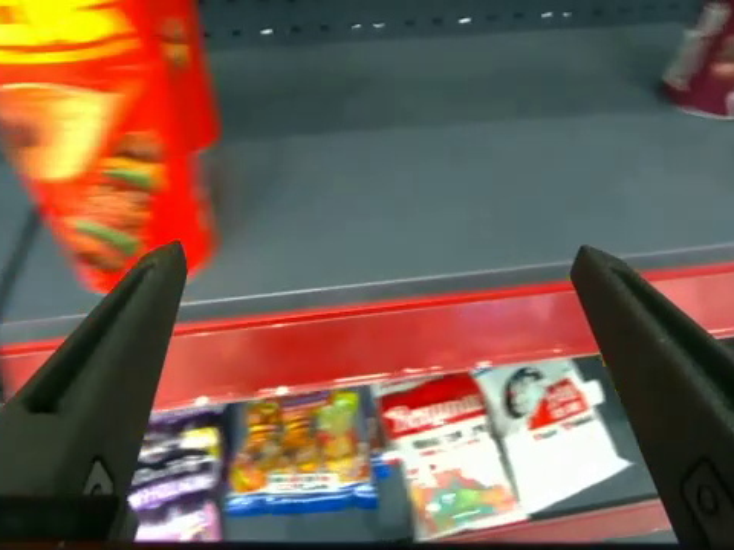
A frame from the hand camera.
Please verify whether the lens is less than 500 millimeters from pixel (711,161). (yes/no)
yes
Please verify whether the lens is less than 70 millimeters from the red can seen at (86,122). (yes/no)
no
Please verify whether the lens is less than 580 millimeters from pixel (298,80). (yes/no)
yes
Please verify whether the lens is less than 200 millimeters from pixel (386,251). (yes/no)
no
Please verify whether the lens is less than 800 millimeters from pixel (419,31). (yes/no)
yes
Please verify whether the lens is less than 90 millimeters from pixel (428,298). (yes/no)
no
